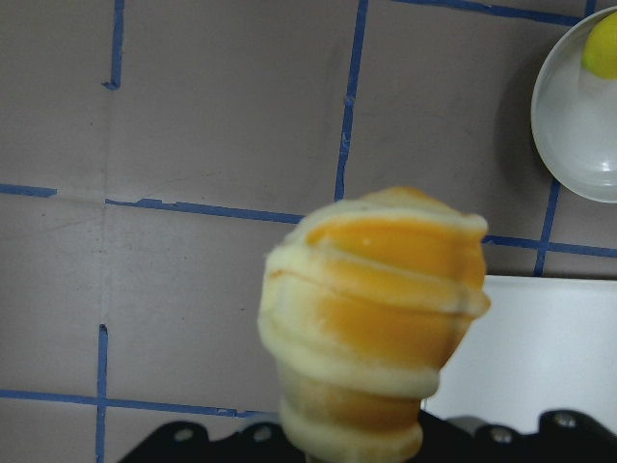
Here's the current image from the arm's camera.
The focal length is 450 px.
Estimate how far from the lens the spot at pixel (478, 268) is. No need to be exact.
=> Approximately 0.11 m.
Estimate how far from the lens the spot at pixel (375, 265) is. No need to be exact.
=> Approximately 0.11 m.
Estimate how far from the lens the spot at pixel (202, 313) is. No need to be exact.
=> Approximately 0.51 m.
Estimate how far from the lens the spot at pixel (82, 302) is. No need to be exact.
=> Approximately 0.50 m.
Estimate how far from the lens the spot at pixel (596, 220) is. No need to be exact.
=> Approximately 0.50 m.
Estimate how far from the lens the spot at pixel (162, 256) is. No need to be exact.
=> Approximately 0.49 m.
